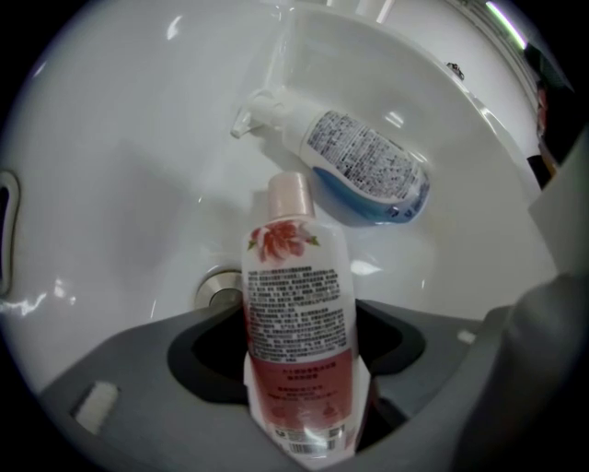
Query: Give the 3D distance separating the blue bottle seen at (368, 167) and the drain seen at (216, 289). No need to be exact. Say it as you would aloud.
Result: one hundred thirty-eight millimetres
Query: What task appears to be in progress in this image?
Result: The gripper appears to be picking up or putting down a toiletry container in a sink.
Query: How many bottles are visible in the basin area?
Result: There are two bottles visible.
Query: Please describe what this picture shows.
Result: The picture shows a fisheye view of a glossy white basin in which a pink and white bottle with a floral design is positioned between the jaws of a grey gripper, while a white and blue pump bottle lies on its side beyond it.
